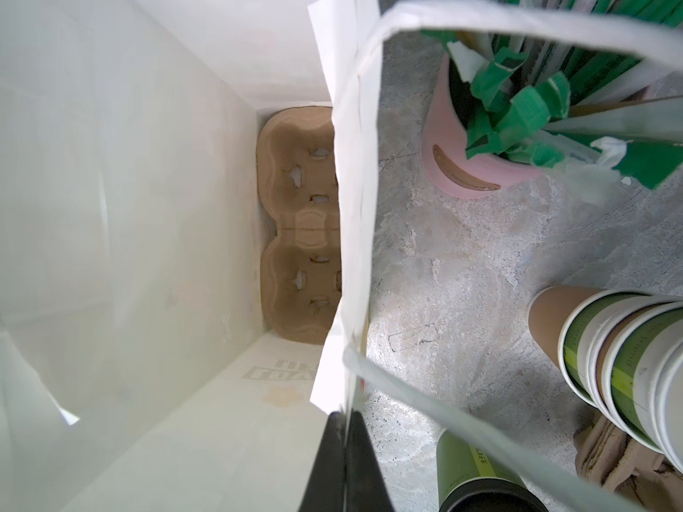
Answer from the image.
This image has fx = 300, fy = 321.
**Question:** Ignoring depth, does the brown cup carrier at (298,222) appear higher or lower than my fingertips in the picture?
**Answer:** The brown cup carrier at (298,222) is higher in the picture.

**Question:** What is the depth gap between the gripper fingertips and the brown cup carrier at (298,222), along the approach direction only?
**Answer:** Counting only the direction the gripper points, the brown cup carrier at (298,222) is ahead of the jaw tips by 21.8 centimeters.

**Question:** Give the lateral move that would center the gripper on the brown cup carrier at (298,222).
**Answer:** The side-to-side move that centers the gripper on the brown cup carrier at (298,222) is 4.2 centimeters to the left.

